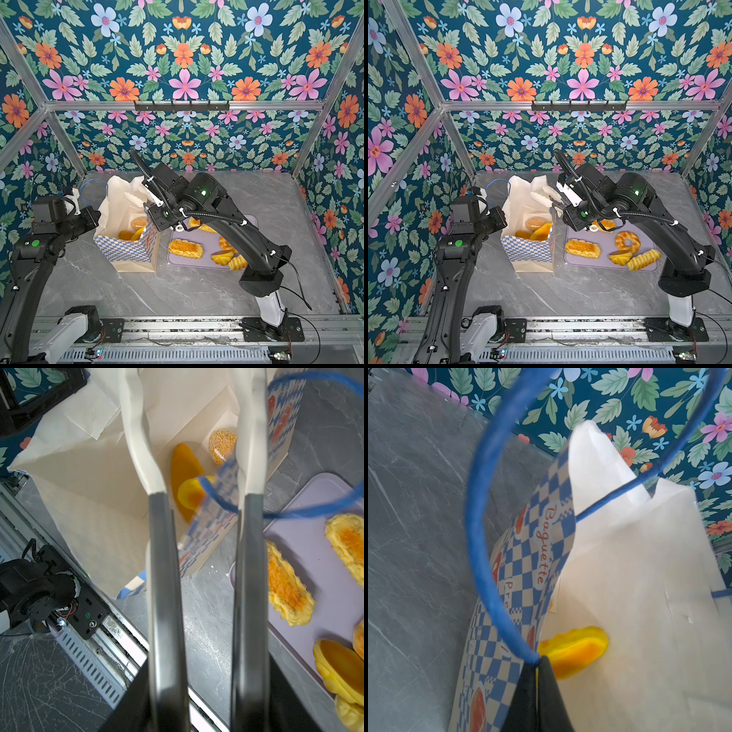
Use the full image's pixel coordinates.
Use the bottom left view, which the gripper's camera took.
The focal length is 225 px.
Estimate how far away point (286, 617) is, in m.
0.36
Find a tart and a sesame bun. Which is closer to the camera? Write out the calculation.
Tart: pixel (346, 673), depth ≈ 32.7 cm
Sesame bun: pixel (222, 442), depth ≈ 37.8 cm
Compare the depths: 32.7 < 37.8
Closer to the camera: tart
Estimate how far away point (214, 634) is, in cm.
41.4
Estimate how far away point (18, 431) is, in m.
0.18
